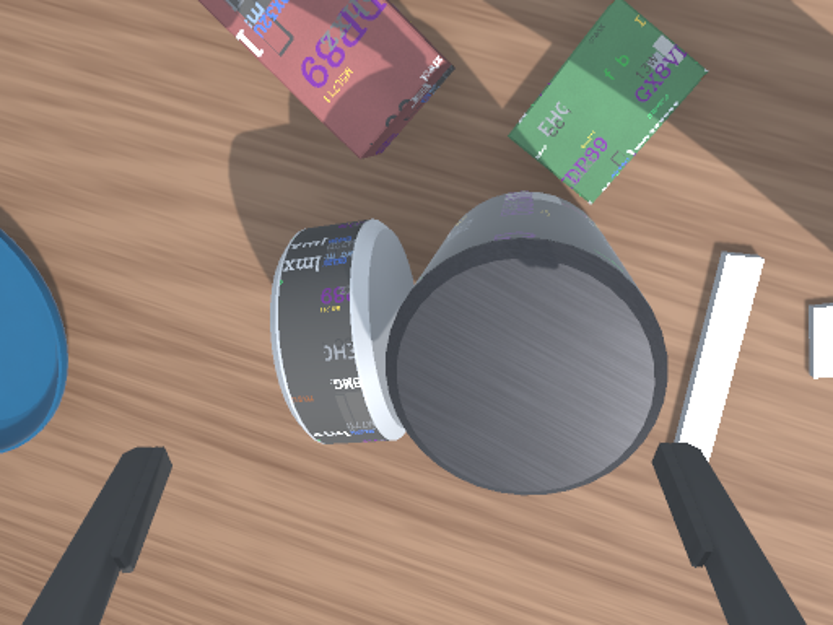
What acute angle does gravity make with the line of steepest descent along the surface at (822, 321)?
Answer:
87 deg
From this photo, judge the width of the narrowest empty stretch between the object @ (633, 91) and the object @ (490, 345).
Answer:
0.004 m
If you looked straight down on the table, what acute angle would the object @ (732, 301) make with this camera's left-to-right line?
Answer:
86 deg
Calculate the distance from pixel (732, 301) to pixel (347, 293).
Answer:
0.158 m
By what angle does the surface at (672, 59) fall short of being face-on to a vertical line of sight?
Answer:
1 deg
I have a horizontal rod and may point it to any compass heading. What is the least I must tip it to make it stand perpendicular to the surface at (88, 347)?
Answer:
90 deg
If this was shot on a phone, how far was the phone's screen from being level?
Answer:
21 deg
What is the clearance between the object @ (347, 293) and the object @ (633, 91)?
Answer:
0.058 m
